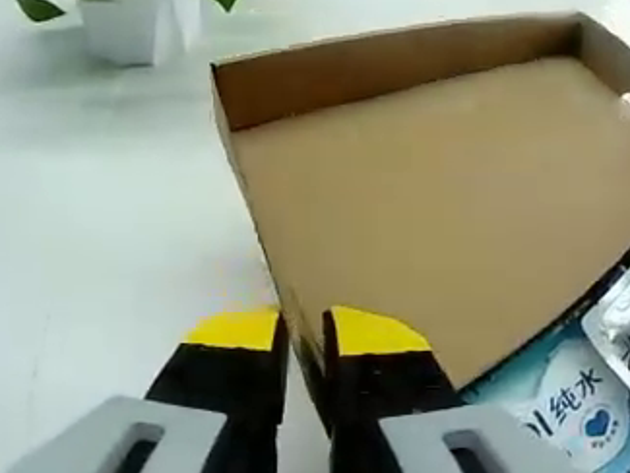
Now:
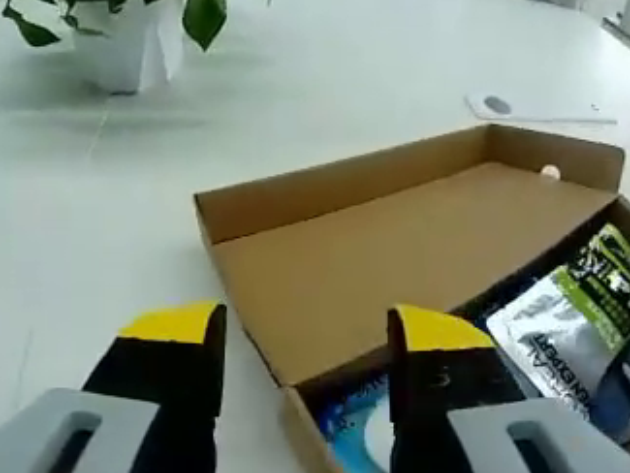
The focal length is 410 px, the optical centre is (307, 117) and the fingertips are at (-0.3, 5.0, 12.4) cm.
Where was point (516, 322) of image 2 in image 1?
[610, 320]
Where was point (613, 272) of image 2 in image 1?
out of view
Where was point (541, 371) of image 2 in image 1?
out of view
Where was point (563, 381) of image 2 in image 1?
out of view
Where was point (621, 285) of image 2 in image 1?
out of view
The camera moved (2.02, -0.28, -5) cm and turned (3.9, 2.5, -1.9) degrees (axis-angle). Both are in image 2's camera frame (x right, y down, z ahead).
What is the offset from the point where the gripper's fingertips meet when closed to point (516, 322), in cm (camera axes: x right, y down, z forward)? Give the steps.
Same point in image 1: (610, 320)
Lens distortion: too large to triangulate
Estimated depth ≈ 19.2 cm
Right of the camera ≈ 12.1 cm
Down from the camera ≈ 11.8 cm
Offset = (right, down, depth) - fingertips = (12.1, 11.8, 19.2) - (-0.3, 5.0, 12.4) = (12.4, 6.8, 6.8) cm
Between the fingers? no
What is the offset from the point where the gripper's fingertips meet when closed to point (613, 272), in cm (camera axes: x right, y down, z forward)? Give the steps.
Same point in image 1: out of view, so can't triangulate
Estimated depth ≈ 21.6 cm
Right of the camera ≈ 21.9 cm
Down from the camera ≈ 11.0 cm
Offset = (right, down, depth) - fingertips = (21.9, 11.0, 21.6) - (-0.3, 5.0, 12.4) = (22.2, 6.0, 9.2) cm
Between the fingers? no
